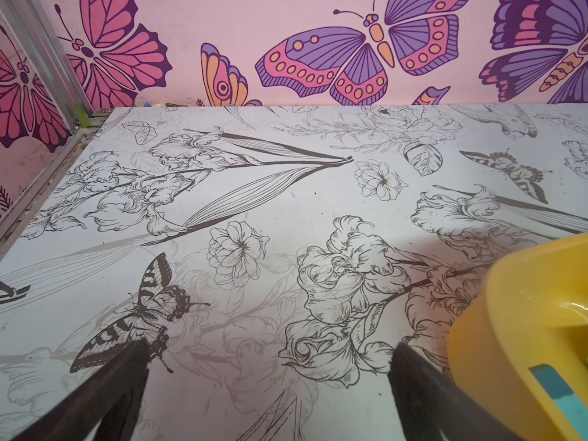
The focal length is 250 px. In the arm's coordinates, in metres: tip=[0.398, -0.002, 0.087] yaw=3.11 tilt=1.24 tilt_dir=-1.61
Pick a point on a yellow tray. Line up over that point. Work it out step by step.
Yellow tray: at (552, 311)
Where the gripper would land: (275, 401)
Error right in the picture ≈ 0.206 m
Error up in the picture ≈ 0.049 m
Picture right, in the arm's axes = (cos(yaw), sin(yaw)) = (cos(3.11), sin(3.11)) = (-1.000, 0.032)
Picture up, in the arm's axes = (-sin(yaw), cos(yaw)) = (-0.032, -1.000)
Move = error right × picture right + error up × picture up = 0.206 × (-1.000, 0.032) + 0.049 × (-0.032, -1.000) = (-0.208, -0.042) m
New position = tip + move = (0.398, -0.002) + (-0.208, -0.042) = (0.190, -0.044) m
Length of the move = √((-0.208)² + (-0.042)²) = 0.212 m
Lined up before moving (within 0.02 m)? 0.212 ≥ 0.02, so no
